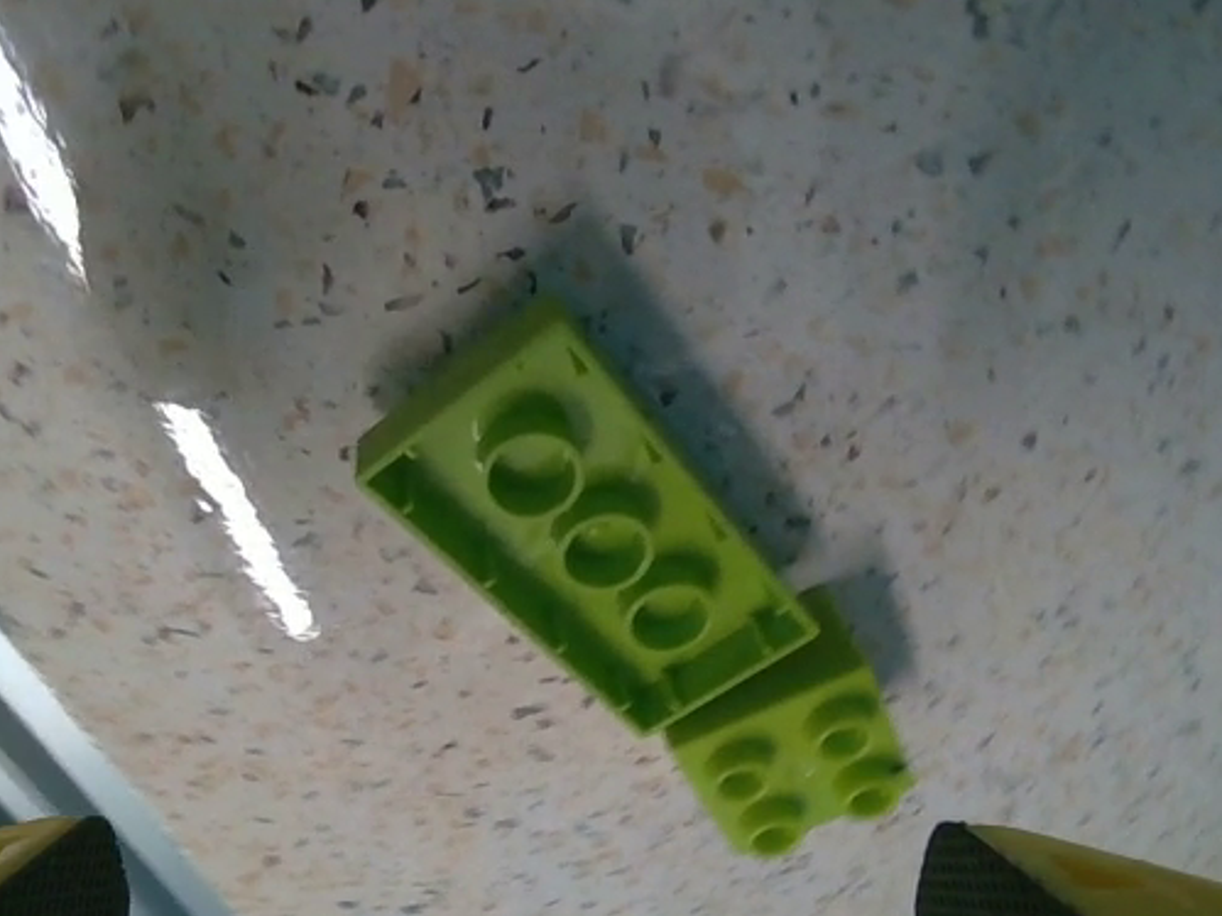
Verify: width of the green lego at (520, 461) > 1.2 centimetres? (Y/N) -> Y
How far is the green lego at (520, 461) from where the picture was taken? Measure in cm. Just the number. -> 11.7
